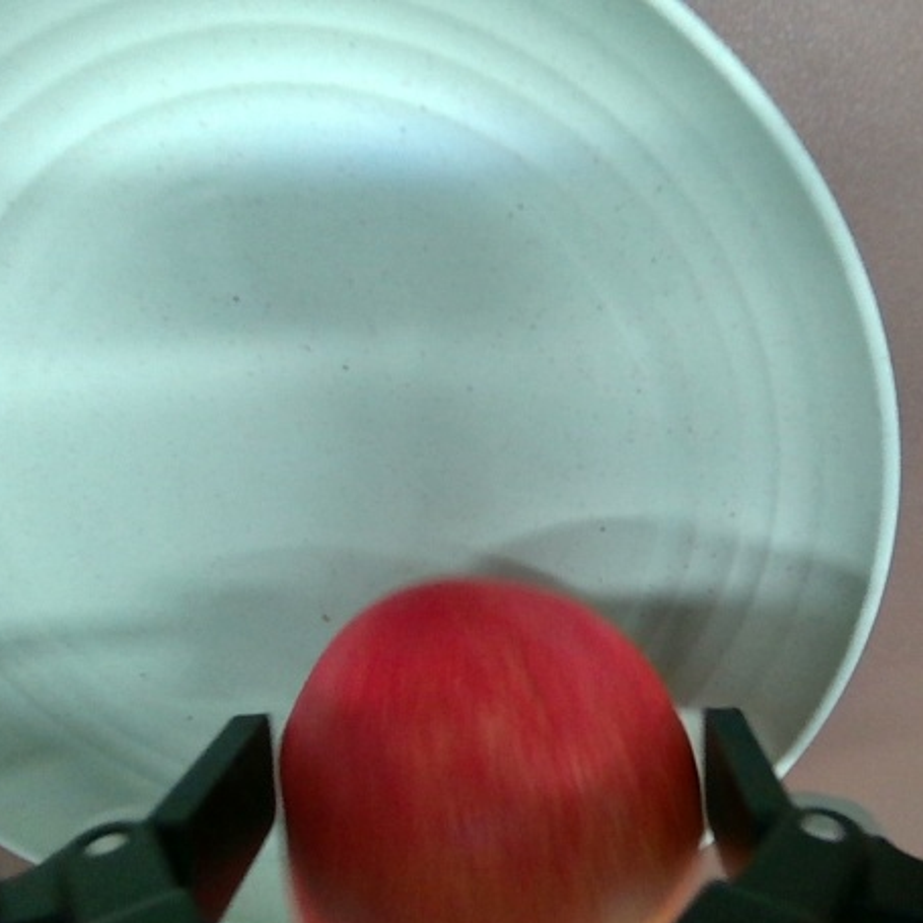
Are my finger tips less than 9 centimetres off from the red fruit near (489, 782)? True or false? True
